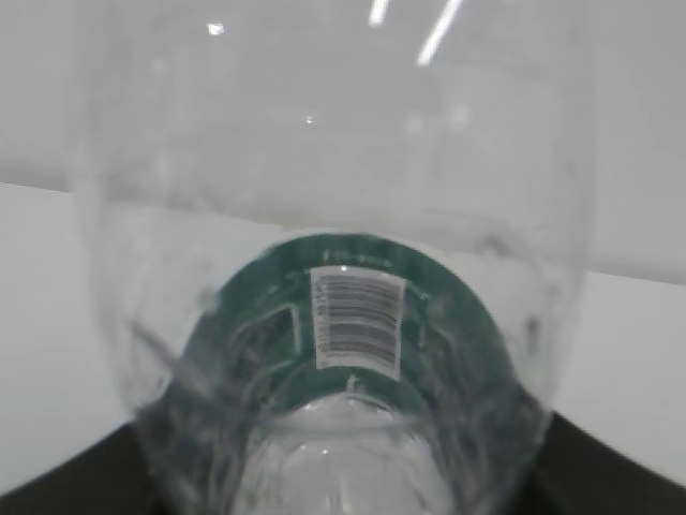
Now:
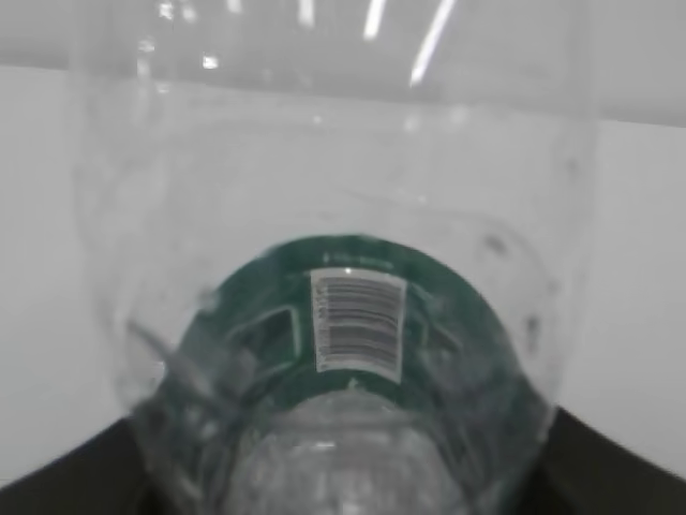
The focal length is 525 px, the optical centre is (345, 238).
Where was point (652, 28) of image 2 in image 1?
[574, 191]
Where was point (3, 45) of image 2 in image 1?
out of view
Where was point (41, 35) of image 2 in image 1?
[35, 161]
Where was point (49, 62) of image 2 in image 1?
[41, 183]
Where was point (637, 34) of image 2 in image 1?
[562, 195]
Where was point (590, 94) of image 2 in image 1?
[524, 242]
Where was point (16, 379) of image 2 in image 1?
out of view
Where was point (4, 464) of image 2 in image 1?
out of view
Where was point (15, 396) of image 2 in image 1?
out of view
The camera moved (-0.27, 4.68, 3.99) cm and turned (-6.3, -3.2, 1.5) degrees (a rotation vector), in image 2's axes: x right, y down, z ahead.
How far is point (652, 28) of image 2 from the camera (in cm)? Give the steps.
In image 1: (574, 191)
Lens distortion: small
Without the rotation = (574, 191) rotated by (6.3, 3.2, -1.5) degrees = (612, 123)
Shift in y = 123 - 28 = 95 px
Pixels from centre = 123 - 238 = -115 px
Depth = (focal length × move down - pixels from centre × move ahead) / shift = (525 × 4.68 - (-115) × 3.99) / 95 = (2457 - (-458.85)) / 95 = 2915.85 / 95 = 30.7 cm
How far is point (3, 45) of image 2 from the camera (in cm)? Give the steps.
In image 1: out of view, so can't triangulate
Estimated depth ≈ 40.3 cm
